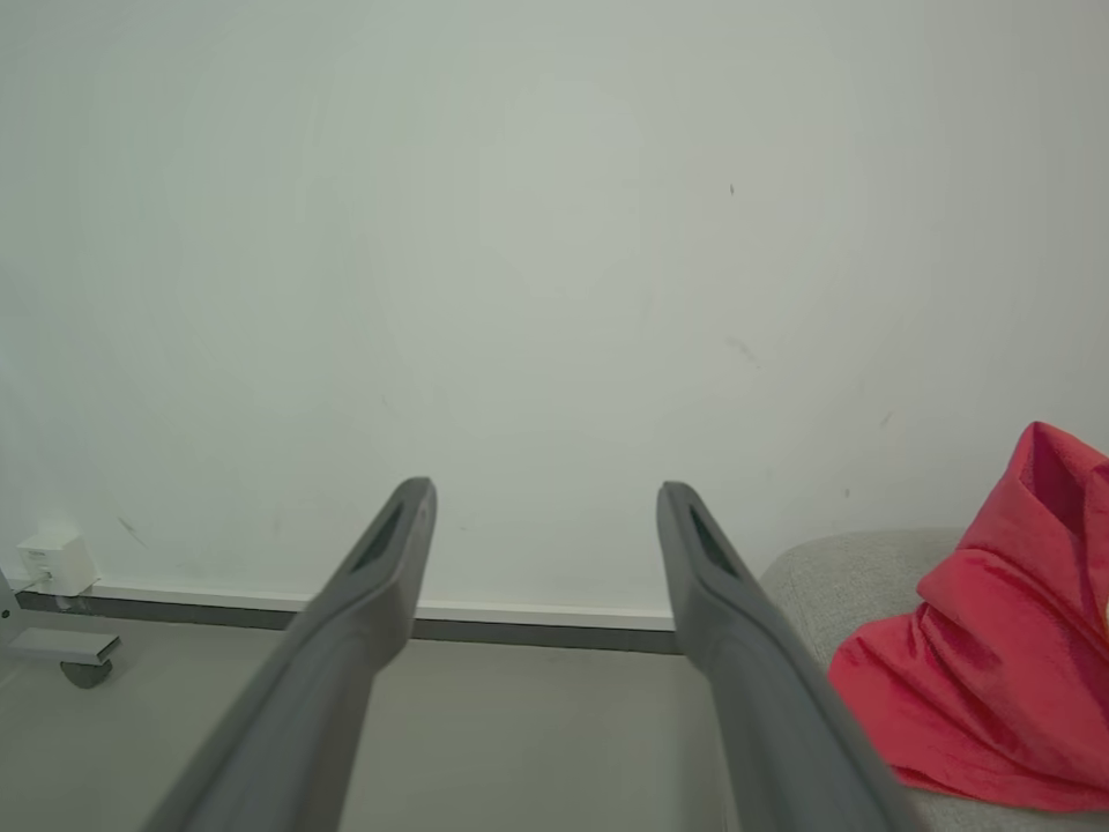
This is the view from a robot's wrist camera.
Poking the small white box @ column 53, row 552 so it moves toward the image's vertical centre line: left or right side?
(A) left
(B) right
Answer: A
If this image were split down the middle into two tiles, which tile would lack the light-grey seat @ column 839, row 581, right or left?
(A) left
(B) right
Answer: A
